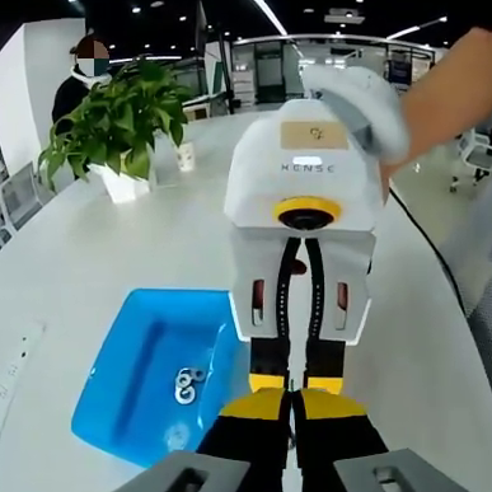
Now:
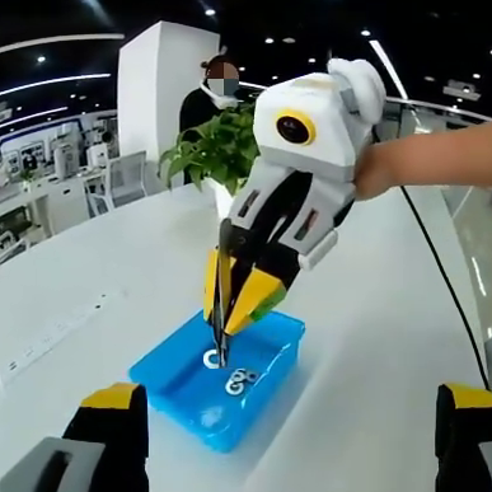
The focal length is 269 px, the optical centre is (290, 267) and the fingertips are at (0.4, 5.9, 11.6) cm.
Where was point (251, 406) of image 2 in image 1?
[208, 409]
